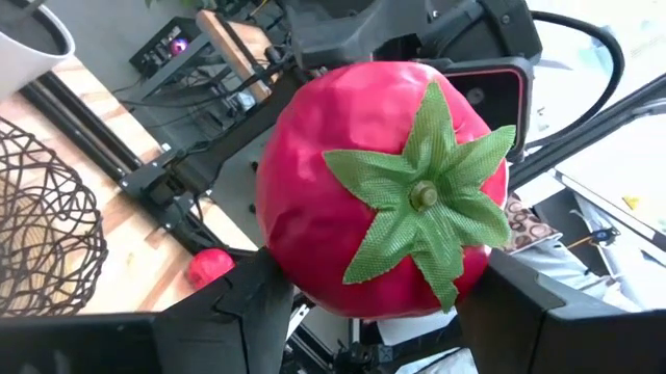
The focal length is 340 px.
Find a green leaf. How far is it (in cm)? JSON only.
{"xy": [373, 172], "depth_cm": 7.2}
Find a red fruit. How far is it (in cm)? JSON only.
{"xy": [211, 263], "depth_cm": 62.2}
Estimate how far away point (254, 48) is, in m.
2.132
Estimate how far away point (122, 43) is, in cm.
243.6
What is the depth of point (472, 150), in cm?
7.5
